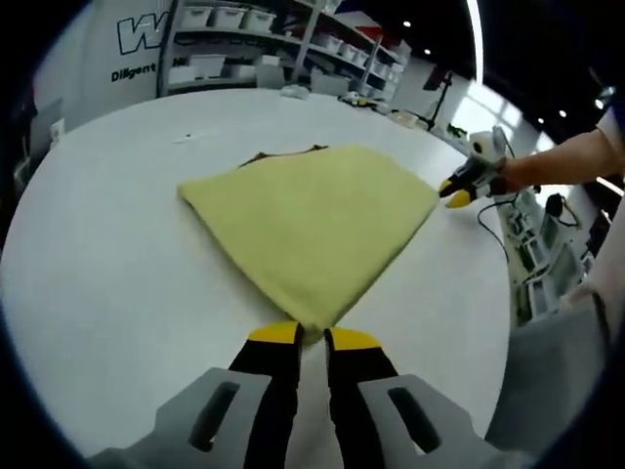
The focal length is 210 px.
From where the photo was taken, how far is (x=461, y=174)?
0.324m

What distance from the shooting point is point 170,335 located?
98 mm

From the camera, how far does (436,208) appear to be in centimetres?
32.8

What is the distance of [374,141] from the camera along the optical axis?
0.526m

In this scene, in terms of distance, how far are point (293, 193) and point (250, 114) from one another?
1.200ft

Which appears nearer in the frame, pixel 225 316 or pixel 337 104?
pixel 225 316

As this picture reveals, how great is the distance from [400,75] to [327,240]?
533.4cm

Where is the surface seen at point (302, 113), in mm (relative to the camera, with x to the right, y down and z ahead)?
(-44, -367, 560)

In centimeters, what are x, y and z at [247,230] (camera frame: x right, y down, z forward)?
(-6.0, -0.3, 17.4)

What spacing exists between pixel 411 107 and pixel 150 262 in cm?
551.1

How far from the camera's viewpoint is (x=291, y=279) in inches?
6.00

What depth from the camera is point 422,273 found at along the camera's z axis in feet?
0.661

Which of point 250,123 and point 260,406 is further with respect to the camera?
point 250,123

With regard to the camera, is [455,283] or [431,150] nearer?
[455,283]

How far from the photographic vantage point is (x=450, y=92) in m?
3.533

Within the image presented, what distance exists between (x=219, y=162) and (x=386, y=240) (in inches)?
9.29

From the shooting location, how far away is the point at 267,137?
1.139ft

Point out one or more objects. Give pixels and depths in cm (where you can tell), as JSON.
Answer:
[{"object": "round white desk", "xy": [107, 283]}, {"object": "template", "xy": [259, 157], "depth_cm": 27.0}, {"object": "yellow garment", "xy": [311, 225], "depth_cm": 20.0}]
